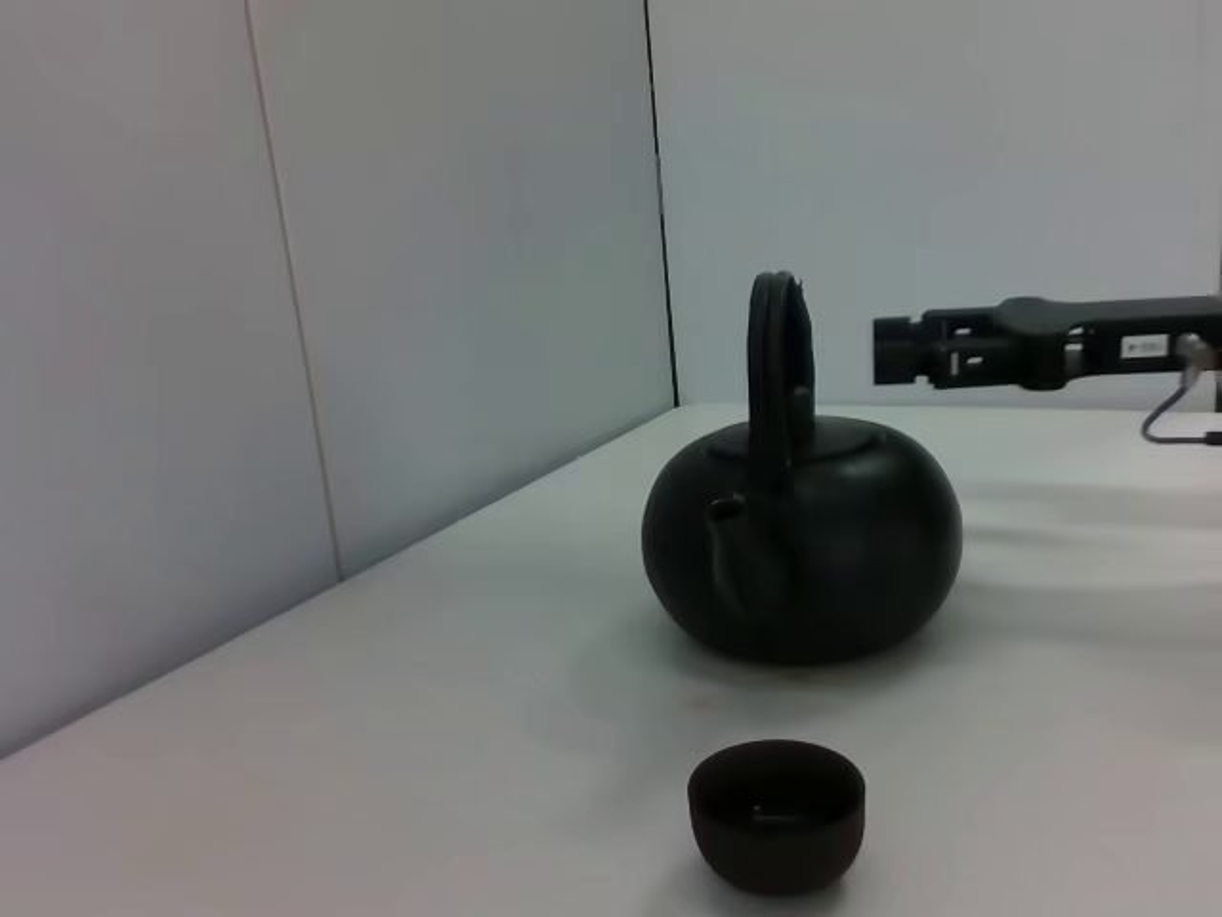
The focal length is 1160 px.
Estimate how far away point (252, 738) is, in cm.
47.7
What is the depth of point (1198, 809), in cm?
36.1
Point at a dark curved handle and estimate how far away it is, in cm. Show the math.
Location: (778, 333)
Edges: (781, 272), (781, 484)
Apparent size = 484 − 272 = 212 px
Physical size ≈ 8.6 cm
Depth = focal length × physical size / apparent size = 1160 × 8.6 / 212 = 47.1 cm
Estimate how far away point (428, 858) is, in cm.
37.9
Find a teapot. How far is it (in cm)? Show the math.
Location: (804, 533)
Edges: (657, 593), (875, 425)
Apparent size = √((875 − 657)² + (593 − 425)²) = 275 px
Physical size ≈ 11.6 cm
Depth = focal length × physical size / apparent size = 1160 × 11.6 / 275 = 48.9 cm
